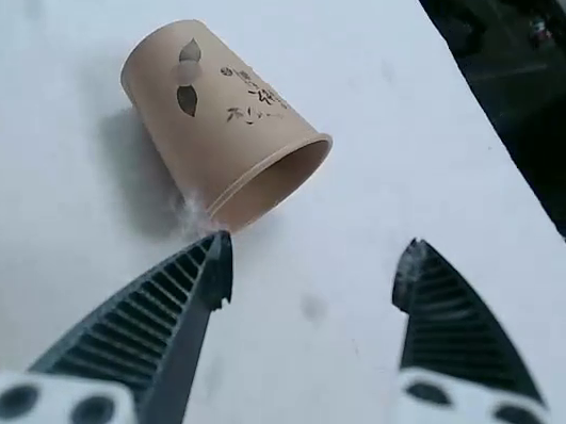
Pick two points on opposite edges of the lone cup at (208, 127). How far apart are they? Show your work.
True size ~ 5.4 cm
Edge pixels: (169, 172), (255, 75)
Size in pixels = sqrt((255 - 169)**2 + (172 - 75)**2) = 130 px
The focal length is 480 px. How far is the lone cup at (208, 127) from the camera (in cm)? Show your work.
Distance from the camera = focal length * true size / size in pixels = 480 * 5.4 / 130 = 19.9 cm
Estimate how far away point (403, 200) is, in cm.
29.1
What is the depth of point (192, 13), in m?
0.278
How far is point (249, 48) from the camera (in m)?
0.287
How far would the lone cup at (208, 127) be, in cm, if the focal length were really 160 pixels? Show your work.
Distance from the camera = focal length * true size / size in pixels = 160 * 5.4 / 130 = 6.6 cm
